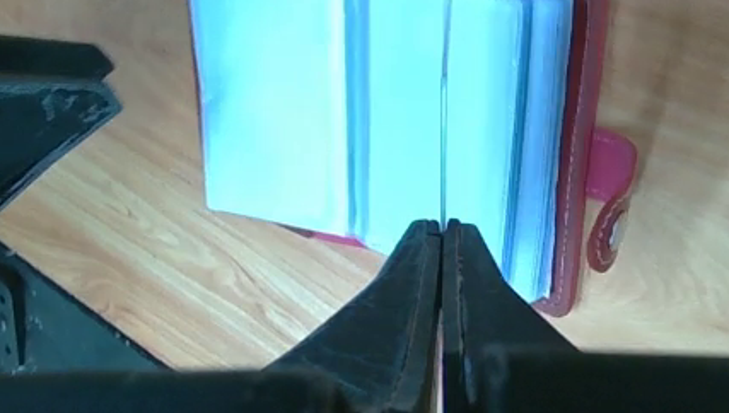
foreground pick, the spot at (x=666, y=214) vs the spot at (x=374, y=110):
spot at (x=666, y=214)
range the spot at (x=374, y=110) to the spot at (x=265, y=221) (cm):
9.1
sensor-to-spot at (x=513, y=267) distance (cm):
22.5
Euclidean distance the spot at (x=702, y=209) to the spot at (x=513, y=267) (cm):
6.0
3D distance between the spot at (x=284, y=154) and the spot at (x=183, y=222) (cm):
9.4
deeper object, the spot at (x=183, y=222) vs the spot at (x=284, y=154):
spot at (x=183, y=222)
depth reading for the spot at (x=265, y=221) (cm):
30.7
